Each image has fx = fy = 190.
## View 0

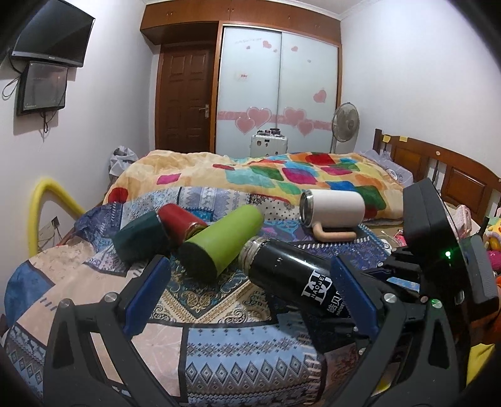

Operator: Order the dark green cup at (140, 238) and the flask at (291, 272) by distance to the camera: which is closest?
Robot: the flask
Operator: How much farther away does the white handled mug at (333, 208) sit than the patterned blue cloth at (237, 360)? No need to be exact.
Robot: ~224 millimeters
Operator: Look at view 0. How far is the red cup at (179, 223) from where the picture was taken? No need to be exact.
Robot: ~297 millimeters
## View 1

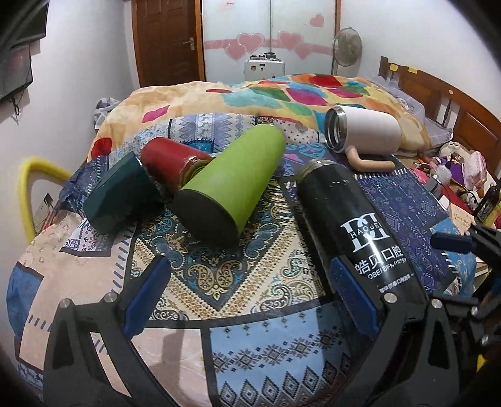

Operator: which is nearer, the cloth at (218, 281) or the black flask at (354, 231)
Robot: the black flask
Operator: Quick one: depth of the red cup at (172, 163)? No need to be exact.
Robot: ~195 millimeters
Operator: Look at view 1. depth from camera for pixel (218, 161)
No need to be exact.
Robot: ~172 millimeters
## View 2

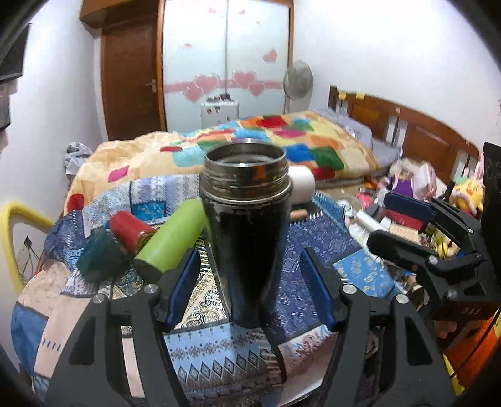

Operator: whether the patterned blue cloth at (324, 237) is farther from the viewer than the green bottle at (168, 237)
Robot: yep
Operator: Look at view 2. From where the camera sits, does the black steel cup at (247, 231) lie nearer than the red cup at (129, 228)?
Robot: yep
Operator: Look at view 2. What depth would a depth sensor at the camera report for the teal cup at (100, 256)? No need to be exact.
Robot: ~224 millimeters
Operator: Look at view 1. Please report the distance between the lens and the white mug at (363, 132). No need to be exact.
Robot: ~249 millimeters
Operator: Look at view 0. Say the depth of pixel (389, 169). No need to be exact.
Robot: ~1076 millimeters
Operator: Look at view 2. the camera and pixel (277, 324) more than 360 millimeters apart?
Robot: nope
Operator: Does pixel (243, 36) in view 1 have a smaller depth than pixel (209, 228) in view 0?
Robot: nope
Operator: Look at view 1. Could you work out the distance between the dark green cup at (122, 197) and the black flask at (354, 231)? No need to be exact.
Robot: ~208 millimeters
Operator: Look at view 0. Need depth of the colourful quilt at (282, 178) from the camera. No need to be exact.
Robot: ~816 millimeters
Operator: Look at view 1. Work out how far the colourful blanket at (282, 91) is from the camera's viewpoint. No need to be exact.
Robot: ~664 millimeters
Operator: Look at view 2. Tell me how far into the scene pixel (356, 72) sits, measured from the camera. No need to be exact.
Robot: ~1147 millimeters
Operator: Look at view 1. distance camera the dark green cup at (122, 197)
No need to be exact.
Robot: ~166 millimeters
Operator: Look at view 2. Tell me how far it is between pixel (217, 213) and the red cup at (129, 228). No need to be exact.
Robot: ~250 millimeters
